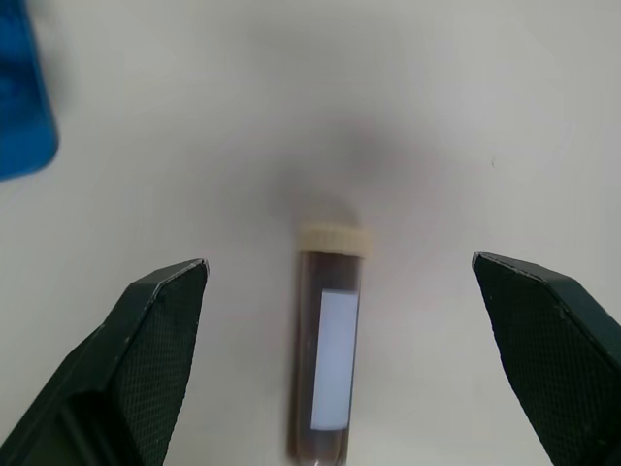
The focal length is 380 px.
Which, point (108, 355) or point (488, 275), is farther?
point (488, 275)

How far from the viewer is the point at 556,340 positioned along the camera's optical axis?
0.068 metres

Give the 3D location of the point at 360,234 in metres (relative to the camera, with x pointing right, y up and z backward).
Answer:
(0.022, -0.001, -0.164)

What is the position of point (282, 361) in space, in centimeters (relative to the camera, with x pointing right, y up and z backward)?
(-1.1, -5.7, -16.9)

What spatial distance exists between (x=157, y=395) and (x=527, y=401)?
0.072m

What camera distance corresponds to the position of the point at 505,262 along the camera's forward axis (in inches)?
3.44

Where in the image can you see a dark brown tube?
[330, 349]

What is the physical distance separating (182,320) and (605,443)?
0.079 m

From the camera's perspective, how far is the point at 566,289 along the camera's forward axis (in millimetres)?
70

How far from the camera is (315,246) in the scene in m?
0.165

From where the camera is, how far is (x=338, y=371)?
0.158m

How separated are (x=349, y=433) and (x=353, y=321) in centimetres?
5.0

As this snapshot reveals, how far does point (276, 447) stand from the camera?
6.43 inches

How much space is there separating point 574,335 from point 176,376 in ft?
0.242

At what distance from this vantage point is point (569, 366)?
6.5 cm

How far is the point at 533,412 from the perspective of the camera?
75mm

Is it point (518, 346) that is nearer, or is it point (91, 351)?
point (91, 351)
